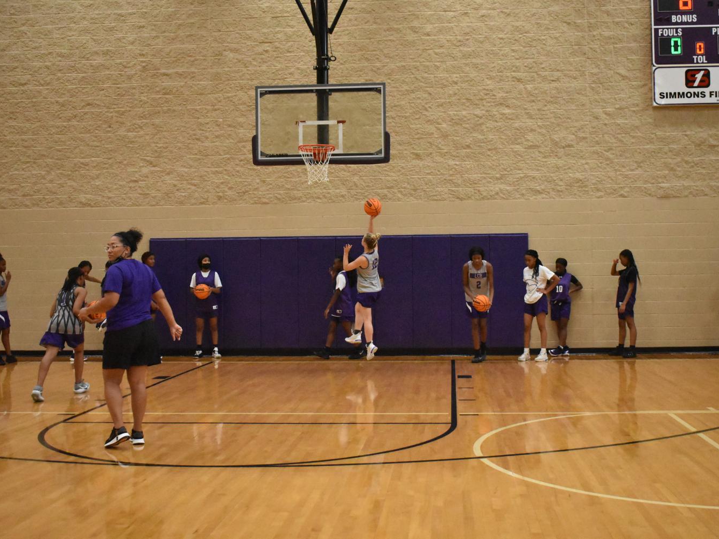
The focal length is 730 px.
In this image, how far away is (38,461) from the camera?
5490 millimetres

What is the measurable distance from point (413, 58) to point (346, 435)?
7.79 meters

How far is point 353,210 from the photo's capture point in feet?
40.1

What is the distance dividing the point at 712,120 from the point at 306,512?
33.6ft

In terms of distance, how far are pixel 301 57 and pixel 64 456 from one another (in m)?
8.45

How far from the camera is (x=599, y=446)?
5.60 m

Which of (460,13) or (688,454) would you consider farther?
(460,13)

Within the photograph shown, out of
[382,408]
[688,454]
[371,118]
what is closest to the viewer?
[688,454]

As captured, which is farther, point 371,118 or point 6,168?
point 6,168

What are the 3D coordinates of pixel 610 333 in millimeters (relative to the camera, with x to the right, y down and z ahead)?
(4060, 1033, 11800)

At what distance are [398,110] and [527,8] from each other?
2668mm

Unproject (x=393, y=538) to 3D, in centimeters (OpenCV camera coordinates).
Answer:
(17, 136, 372)

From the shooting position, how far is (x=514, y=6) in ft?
39.3

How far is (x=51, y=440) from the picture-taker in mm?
6163

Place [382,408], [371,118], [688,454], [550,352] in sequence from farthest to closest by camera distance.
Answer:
[550,352] → [371,118] → [382,408] → [688,454]

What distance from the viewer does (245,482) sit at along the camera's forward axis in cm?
477

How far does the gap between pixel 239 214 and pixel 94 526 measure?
8.79 meters

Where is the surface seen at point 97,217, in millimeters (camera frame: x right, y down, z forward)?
(-4496, -891, 12686)

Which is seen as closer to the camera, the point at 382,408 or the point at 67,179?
the point at 382,408

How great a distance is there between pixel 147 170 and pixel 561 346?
24.6 feet

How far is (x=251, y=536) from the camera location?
377 centimetres

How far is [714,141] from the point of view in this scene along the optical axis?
38.0ft

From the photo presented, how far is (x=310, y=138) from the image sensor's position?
32.0 feet
